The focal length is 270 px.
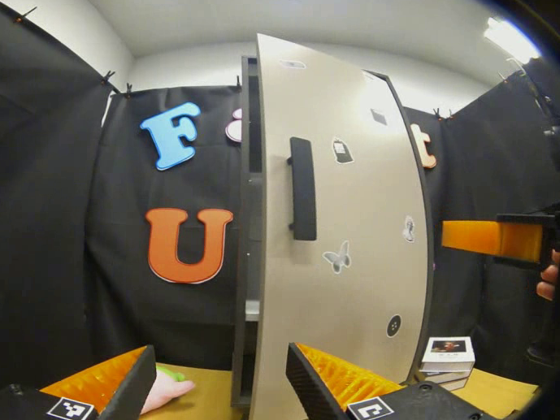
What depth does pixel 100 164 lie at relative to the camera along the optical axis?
0.902 m

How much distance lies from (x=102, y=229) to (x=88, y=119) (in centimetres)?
56.4

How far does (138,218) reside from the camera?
879 millimetres

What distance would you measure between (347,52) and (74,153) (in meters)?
2.123

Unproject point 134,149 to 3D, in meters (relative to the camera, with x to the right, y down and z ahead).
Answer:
(-0.608, -0.312, 0.966)

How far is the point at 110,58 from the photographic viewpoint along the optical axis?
139.6 cm

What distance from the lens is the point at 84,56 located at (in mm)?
1097

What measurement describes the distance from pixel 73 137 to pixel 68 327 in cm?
85.8

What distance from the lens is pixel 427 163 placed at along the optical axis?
1.169 metres

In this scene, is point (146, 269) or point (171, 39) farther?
point (171, 39)

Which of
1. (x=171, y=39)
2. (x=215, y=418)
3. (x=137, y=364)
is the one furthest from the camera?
(x=171, y=39)

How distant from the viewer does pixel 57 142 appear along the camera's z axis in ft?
2.216

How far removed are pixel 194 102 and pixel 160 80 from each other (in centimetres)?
95.4

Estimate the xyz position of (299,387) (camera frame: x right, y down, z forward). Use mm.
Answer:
(17, 108, 111)

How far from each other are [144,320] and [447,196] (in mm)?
1502

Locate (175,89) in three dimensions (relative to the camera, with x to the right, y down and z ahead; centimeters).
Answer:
(-47.6, -69.1, 108.3)

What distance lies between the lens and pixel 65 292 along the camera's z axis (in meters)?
0.655

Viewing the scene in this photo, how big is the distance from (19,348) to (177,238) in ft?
2.529

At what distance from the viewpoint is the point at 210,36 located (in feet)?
5.604

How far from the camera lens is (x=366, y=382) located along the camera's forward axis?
0.092 metres

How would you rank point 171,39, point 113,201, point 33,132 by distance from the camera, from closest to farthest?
point 33,132 < point 113,201 < point 171,39

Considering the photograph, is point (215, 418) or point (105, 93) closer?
point (215, 418)

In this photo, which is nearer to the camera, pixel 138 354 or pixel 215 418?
pixel 138 354
